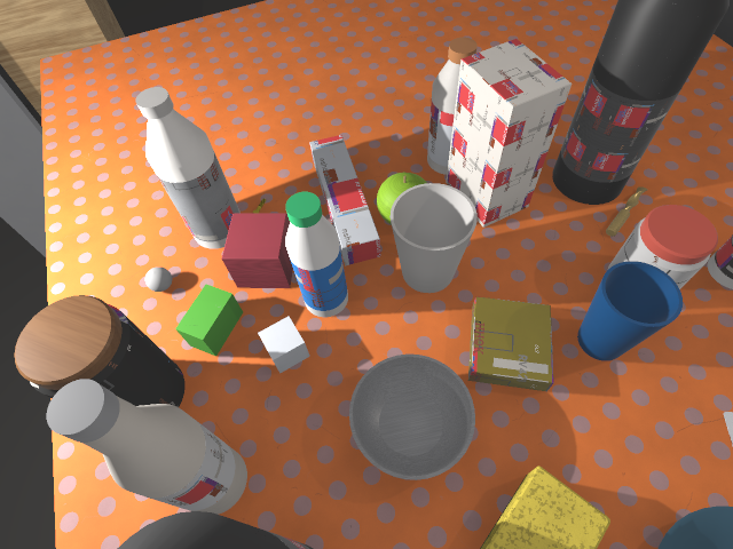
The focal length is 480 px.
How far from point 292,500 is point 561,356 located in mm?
302

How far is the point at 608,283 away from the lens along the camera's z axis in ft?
1.478

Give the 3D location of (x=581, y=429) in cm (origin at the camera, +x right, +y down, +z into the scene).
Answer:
(20.5, 14.8, 45.4)

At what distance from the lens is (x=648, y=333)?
0.415 metres

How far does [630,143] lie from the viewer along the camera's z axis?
1.684ft

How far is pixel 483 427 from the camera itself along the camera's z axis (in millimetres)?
460

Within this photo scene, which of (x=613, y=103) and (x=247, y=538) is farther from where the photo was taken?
(x=613, y=103)

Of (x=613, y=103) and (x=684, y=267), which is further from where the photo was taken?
(x=613, y=103)

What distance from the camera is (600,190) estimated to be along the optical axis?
0.576 meters

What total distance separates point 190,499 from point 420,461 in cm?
19.9

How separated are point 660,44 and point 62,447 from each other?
2.219 ft

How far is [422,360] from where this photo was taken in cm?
46.5

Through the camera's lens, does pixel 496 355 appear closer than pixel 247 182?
Yes

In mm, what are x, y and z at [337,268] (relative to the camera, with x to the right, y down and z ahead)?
(-29, -6, 471)

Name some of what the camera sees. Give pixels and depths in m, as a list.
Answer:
- block (210, 319): 0.491 m
- ball (158, 279): 0.543 m
- cup (432, 228): 0.541 m
- bottle (187, 169): 0.483 m

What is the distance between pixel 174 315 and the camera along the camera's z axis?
0.546 metres

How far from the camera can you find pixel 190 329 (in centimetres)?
48.6

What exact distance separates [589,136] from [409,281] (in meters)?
0.256
